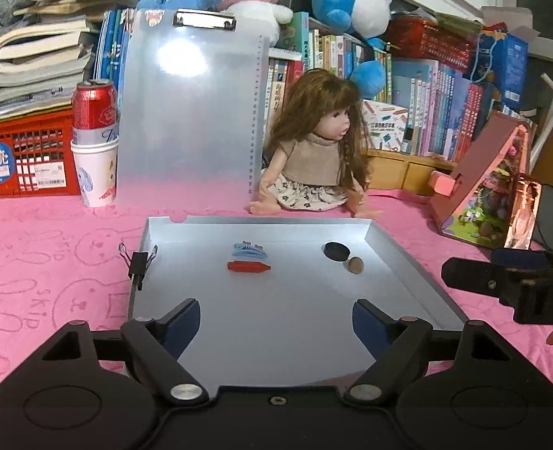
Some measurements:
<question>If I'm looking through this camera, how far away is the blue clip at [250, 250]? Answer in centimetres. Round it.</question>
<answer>About 34 centimetres</answer>
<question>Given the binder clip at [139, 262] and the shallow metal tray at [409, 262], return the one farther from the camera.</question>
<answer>The shallow metal tray</answer>
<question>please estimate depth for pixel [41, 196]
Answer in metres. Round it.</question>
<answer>About 0.40 metres</answer>
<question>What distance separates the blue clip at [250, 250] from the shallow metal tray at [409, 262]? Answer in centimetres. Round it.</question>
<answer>About 19 centimetres</answer>
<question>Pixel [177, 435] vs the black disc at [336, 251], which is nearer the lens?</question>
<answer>Pixel [177, 435]</answer>
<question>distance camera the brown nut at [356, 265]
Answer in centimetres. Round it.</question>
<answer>About 35 centimetres</answer>
